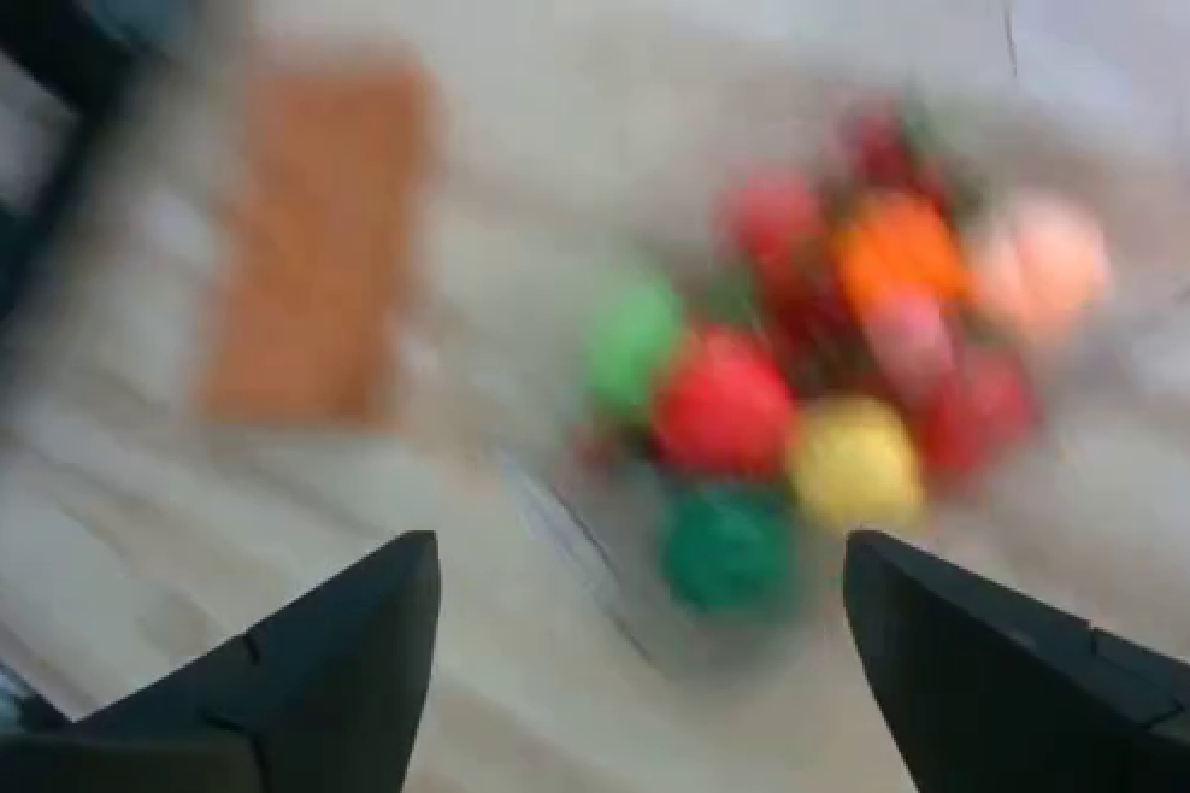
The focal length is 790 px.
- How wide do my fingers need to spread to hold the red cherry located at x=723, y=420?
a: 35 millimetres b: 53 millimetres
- b
